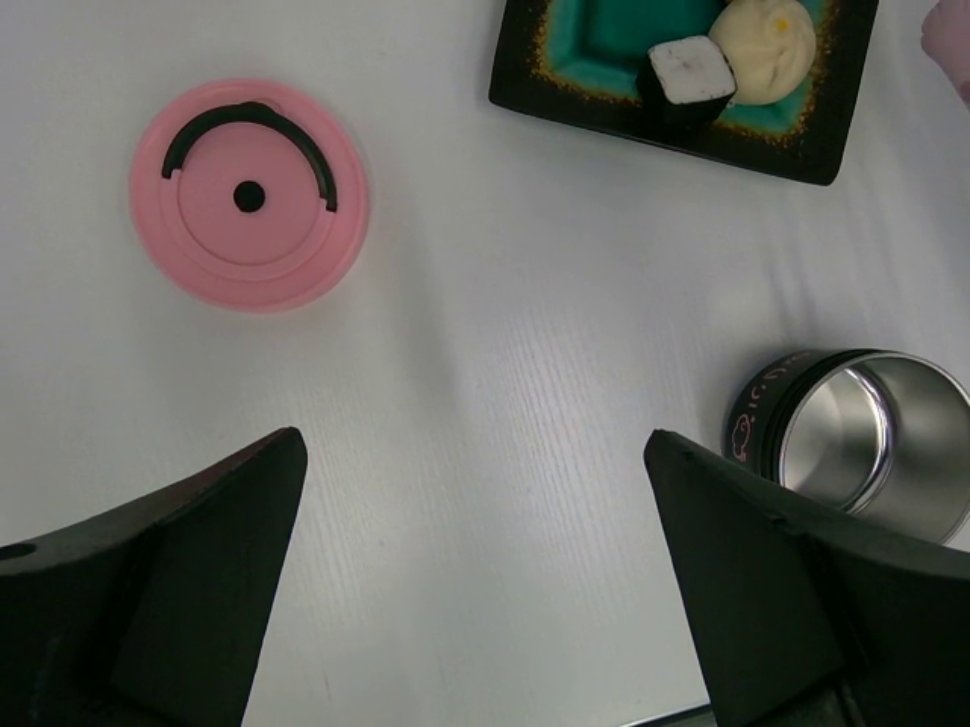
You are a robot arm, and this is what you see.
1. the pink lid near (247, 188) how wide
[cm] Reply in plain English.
The pink lid near (247, 188) has a width of 12.2 cm.
